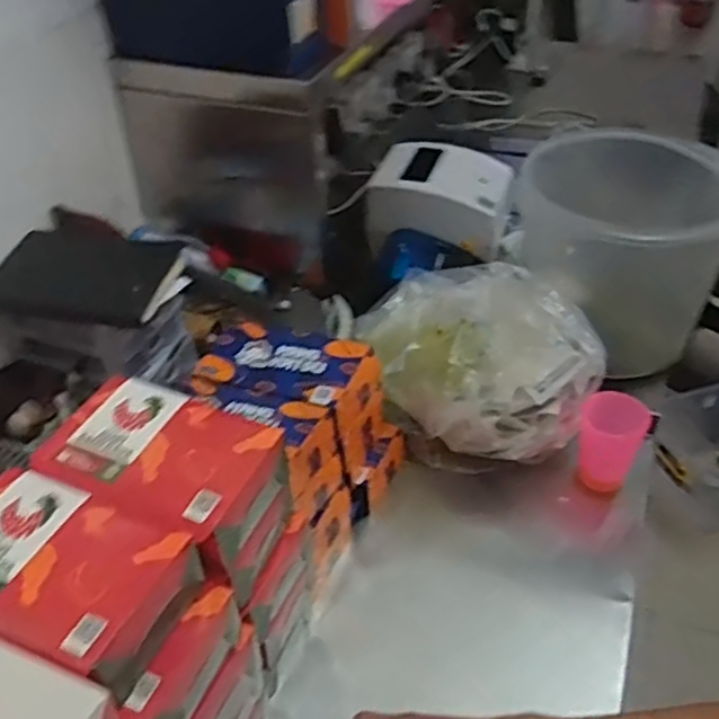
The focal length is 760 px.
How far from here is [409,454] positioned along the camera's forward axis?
1019mm

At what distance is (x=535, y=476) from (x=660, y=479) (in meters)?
0.872

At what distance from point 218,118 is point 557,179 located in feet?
2.750

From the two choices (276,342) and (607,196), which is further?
(607,196)

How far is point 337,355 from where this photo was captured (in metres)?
0.882

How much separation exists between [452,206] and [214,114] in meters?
0.391

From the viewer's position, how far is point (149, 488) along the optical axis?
1.925 feet

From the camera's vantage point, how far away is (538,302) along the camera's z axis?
0.980 m

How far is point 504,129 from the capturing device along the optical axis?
1844mm

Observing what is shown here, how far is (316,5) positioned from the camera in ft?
3.105

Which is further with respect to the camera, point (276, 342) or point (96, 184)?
point (96, 184)

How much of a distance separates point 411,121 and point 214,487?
1.292 meters

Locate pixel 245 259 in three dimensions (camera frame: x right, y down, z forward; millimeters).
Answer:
(-175, -153, 1153)

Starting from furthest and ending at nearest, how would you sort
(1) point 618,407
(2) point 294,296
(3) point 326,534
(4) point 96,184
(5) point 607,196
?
(5) point 607,196
(2) point 294,296
(4) point 96,184
(1) point 618,407
(3) point 326,534

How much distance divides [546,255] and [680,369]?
5.191ft

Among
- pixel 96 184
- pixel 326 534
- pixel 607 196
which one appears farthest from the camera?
pixel 607 196

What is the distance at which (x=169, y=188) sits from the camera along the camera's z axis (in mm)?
1142

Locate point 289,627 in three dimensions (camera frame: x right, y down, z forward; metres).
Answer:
(-0.073, 0.277, 0.782)

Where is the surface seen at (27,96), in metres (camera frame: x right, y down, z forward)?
(-0.402, -0.319, 0.909)

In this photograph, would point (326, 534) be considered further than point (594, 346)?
No

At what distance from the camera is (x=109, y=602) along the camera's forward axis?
506 millimetres

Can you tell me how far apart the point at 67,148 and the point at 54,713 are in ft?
2.473

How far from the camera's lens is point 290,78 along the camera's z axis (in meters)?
0.950
